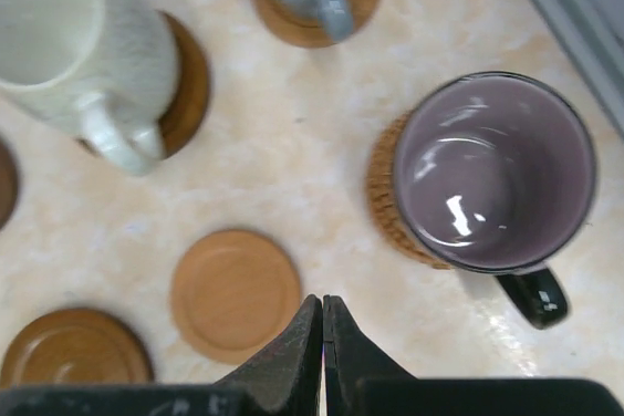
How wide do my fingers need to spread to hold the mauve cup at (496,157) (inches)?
approx. 3.4 in
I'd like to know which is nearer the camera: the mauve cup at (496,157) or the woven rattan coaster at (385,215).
the mauve cup
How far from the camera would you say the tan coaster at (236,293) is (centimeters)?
approx. 29.0 cm
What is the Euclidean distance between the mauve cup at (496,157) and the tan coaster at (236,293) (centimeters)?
approx. 18.3 cm
